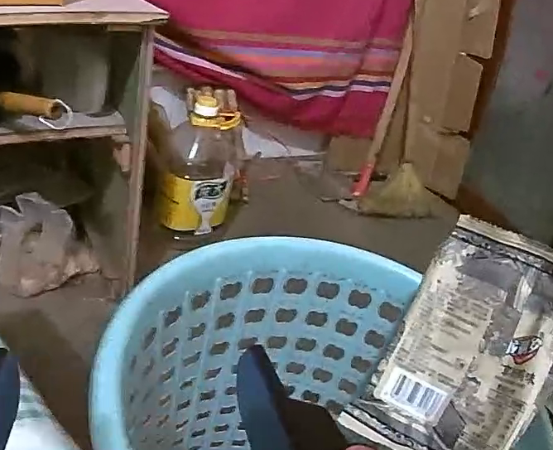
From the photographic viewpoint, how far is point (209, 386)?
0.352m

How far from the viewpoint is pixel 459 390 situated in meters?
0.236

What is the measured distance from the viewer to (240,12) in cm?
114.4

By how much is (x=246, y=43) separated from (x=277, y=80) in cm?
15.6

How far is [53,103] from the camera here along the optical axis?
1.849 ft

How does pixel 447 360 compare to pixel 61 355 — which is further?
pixel 61 355

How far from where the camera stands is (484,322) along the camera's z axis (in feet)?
0.791

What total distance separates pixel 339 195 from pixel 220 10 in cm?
66.7

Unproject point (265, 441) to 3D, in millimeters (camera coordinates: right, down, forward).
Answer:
(0, 43, 97)

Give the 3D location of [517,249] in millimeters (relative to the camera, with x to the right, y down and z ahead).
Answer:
(127, 12, 244)

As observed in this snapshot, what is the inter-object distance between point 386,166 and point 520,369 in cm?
143.0

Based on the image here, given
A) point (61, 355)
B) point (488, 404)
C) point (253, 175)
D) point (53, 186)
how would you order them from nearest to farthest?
1. point (488, 404)
2. point (61, 355)
3. point (53, 186)
4. point (253, 175)

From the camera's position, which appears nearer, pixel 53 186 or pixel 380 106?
pixel 53 186

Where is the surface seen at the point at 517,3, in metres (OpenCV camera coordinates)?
(0.801, -0.659, 1.368)

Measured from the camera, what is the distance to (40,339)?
824 millimetres

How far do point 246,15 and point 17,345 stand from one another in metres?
0.893

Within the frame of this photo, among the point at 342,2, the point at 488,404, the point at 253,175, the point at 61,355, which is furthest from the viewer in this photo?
the point at 253,175

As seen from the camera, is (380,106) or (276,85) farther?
(380,106)

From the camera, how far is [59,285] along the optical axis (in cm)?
92.4

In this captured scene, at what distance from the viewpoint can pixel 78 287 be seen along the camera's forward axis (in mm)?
947

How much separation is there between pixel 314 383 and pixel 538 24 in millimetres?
1443

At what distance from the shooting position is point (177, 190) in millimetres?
1067

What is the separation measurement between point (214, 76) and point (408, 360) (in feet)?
3.615
